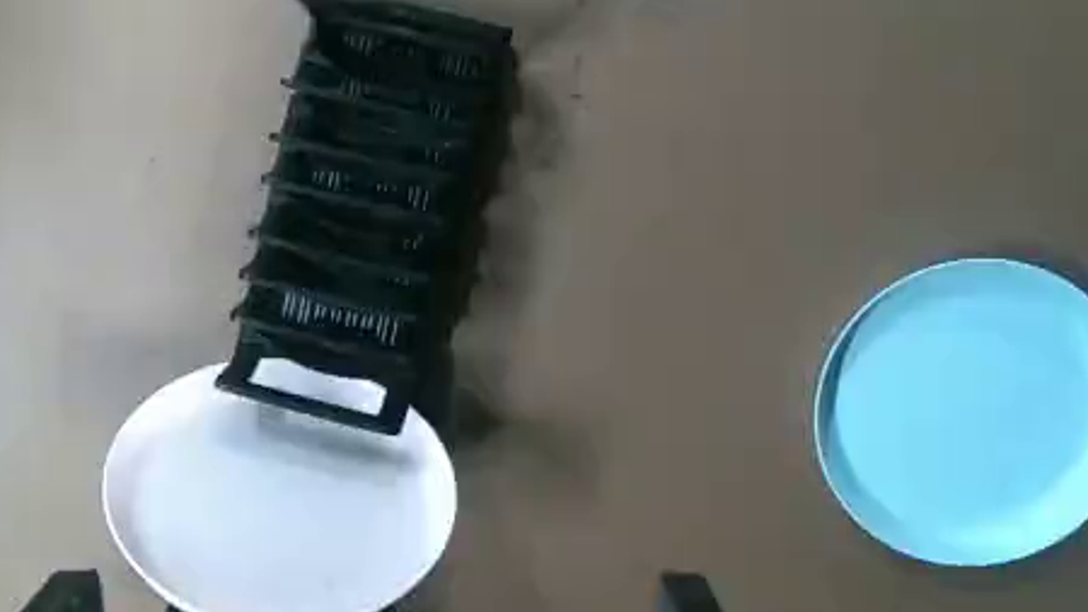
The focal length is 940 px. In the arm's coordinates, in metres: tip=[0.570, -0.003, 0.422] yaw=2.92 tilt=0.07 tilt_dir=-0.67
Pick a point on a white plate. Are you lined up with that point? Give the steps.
White plate: at (272, 521)
Going straight down, the gripper lands at: (468, 283)
Error right in the picture ≈ -0.102 m
Error up in the picture ≈ -0.115 m
Picture right, in the arm's axes = (cos(yaw), sin(yaw)) = (cos(2.92), sin(2.92)) = (-0.976, 0.220)
Picture up, in the arm's axes = (-sin(yaw), cos(yaw)) = (-0.220, -0.976)
Move = error right × picture right + error up × picture up = -0.102 × (-0.976, 0.220) + (-0.115) × (-0.220, -0.976) = (0.125, 0.090) m
Goal = tip + move = (0.570, -0.003) + (0.125, 0.090) = (0.695, 0.087) m
Length of the move = √(0.125² + 0.090²) = 0.154 m
Lined up (within 0.02 m)? 0.154 ≥ 0.02, so no
